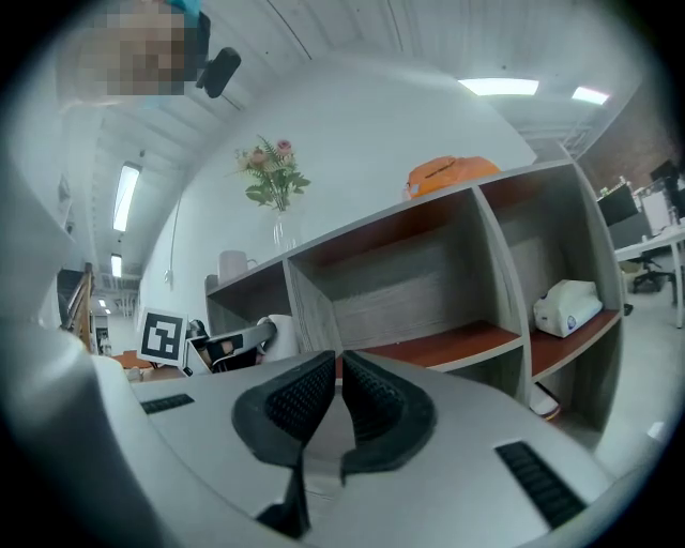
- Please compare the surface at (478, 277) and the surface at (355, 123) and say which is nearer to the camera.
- The surface at (478, 277)
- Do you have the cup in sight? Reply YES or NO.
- YES
